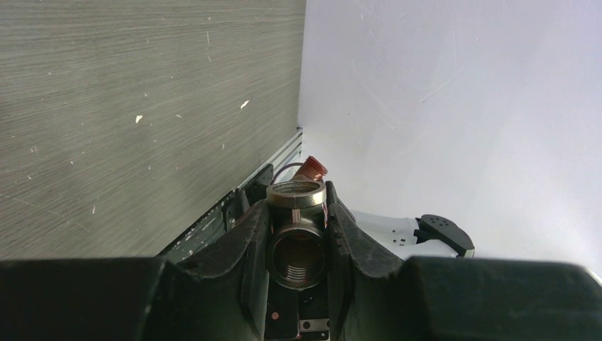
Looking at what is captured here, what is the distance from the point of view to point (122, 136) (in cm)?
32.0

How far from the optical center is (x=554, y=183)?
70.5 cm

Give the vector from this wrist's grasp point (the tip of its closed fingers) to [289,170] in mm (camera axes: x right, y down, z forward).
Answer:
(-30, -24, 709)

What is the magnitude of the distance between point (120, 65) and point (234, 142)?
0.850ft

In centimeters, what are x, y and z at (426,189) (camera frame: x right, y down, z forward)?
(33.6, 4.5, 81.9)

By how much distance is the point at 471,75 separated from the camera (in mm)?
667

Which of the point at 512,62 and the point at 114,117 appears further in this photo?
the point at 512,62

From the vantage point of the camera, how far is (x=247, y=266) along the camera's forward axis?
7.9cm

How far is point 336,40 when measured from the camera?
72.7 cm

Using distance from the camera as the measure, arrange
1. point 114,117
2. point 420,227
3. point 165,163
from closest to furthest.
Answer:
point 114,117, point 165,163, point 420,227

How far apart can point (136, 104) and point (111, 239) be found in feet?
0.501

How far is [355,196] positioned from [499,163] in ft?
1.220

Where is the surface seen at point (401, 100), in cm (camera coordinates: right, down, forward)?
(24.3, -17.4, 74.0)

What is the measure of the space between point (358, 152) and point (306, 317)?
0.619 meters

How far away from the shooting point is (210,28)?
0.411 metres

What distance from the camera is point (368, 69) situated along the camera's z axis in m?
0.732

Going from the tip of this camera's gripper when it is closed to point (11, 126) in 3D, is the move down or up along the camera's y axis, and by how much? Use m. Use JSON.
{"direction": "up", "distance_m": 0.052}

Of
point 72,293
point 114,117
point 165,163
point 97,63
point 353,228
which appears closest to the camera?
point 72,293

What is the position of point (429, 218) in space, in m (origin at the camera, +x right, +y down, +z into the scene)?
(0.232, 0.083, 0.553)

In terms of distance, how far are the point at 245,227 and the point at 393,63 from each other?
0.702 m

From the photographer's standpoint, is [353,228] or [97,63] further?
[97,63]

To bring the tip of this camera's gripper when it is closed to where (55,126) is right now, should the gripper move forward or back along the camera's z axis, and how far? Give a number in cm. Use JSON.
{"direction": "forward", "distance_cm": 10.6}

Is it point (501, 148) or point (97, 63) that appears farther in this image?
point (501, 148)

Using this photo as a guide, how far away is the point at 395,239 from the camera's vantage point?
1.786ft

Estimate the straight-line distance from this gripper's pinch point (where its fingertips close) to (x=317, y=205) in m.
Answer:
0.025

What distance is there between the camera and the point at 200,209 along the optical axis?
0.491m

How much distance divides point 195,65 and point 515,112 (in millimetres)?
668
